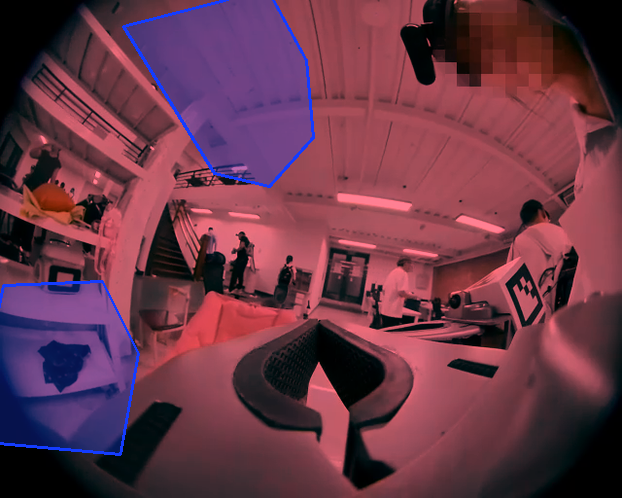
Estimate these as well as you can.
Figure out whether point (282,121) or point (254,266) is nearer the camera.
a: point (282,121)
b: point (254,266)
a
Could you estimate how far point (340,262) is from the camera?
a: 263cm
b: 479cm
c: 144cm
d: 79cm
b
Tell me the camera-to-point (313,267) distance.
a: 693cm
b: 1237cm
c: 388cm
c
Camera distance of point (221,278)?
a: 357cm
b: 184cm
b
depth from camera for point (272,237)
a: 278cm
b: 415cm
b
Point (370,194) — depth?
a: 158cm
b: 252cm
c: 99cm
b
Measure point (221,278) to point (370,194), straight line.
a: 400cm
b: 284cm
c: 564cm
b
